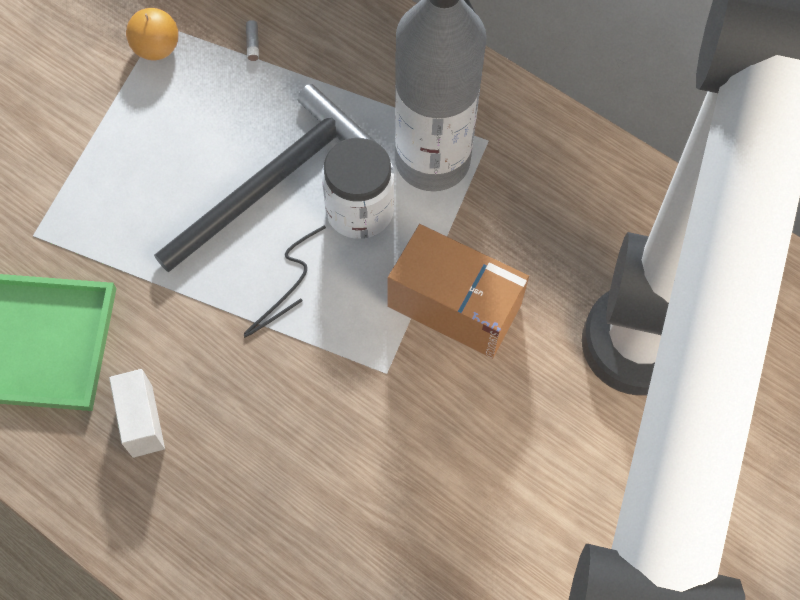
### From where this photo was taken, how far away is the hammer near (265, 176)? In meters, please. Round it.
about 1.3 metres

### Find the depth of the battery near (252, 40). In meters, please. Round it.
about 1.3 metres

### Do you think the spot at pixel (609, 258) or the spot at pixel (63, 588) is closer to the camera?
the spot at pixel (609, 258)

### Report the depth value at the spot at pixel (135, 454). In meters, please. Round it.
about 1.2 metres

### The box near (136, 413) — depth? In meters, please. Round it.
about 1.1 metres

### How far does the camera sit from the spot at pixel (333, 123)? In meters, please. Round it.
about 1.3 metres

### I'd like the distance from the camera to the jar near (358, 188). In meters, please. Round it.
about 1.2 metres

